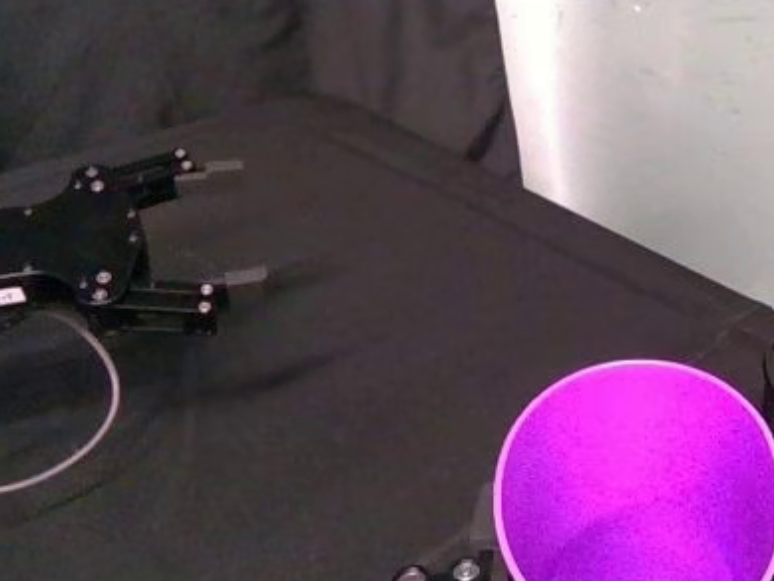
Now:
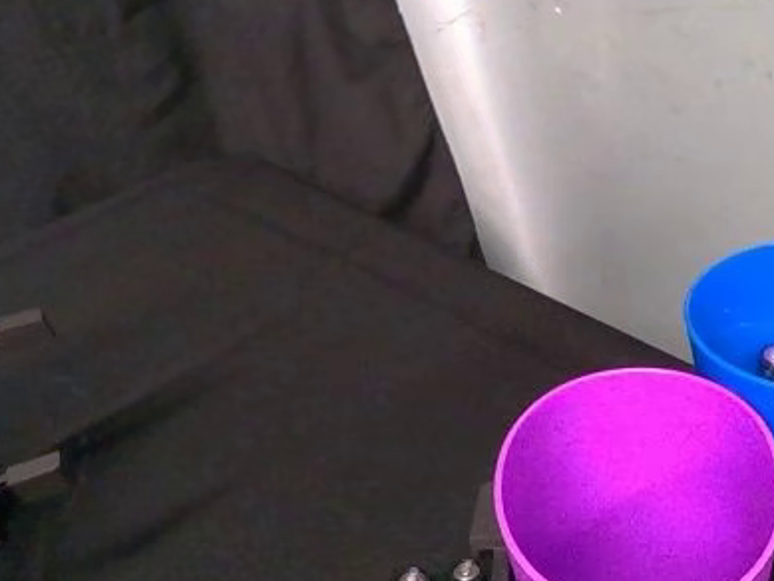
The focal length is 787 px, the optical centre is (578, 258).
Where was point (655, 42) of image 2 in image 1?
[726, 47]
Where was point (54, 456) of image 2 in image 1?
[263, 273]
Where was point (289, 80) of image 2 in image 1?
[383, 38]
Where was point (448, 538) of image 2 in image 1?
hidden
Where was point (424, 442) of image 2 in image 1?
[526, 334]
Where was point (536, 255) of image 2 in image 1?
hidden
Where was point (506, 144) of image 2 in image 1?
[561, 129]
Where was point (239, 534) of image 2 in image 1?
[368, 383]
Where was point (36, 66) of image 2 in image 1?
out of view
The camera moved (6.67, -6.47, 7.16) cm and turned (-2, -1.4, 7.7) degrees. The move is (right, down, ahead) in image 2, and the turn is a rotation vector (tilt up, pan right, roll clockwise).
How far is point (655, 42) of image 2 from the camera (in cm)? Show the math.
Same point in image 1: (726, 47)
Lens distortion: small
Without the rotation = (726, 47) rotated by (2, 1.4, -7.7) degrees = (716, -3)
Disparity in x = 716 - 655 = 61 px
Pixels from centre = 716 - 578 = 138 px
Depth = (focal length · move right - pixels from centre · move ahead) / disparity = (787 · 6.67 - 138 · 7.16) / 61 = (5249.29 - 988.08) / 61 = 4261.21 / 61 = 69.9 cm
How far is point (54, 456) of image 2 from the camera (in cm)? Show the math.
Same point in image 1: (263, 273)
Lens distortion: small
Without the rotation = (263, 273) rotated by (2, 1.4, -7.7) degrees = (288, 286)
Disparity in x = 288 - 54 = 234 px
Pixels from centre = 288 - 578 = -290 px
Depth = (focal length · move right - pixels from centre · move ahead) / disparity = (787 · 6.67 - (-290) · 7.16) / 234 = (5249.29 - (-2076.4)) / 234 = 7325.69 / 234 = 31.3 cm
